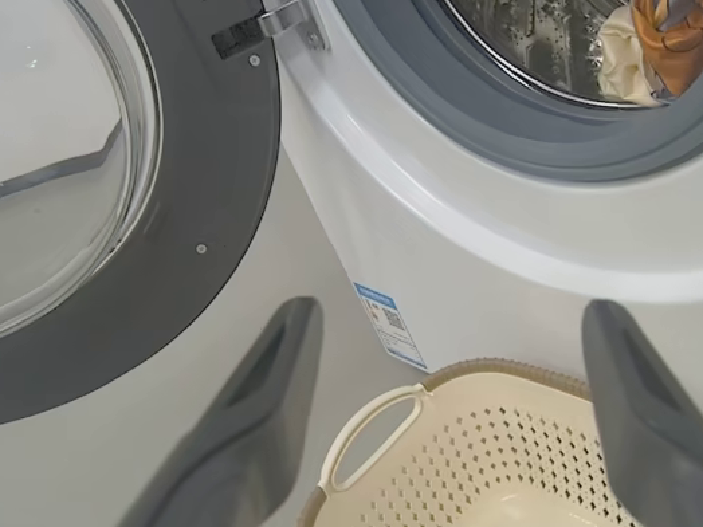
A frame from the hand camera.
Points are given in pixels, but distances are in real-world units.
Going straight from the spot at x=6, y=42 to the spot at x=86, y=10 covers 4.9 cm.
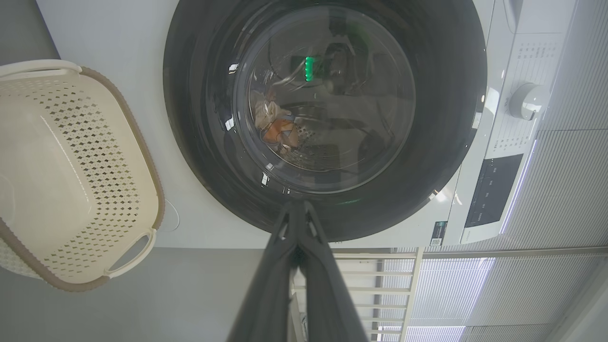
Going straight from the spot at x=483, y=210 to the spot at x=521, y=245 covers 40.9 cm.
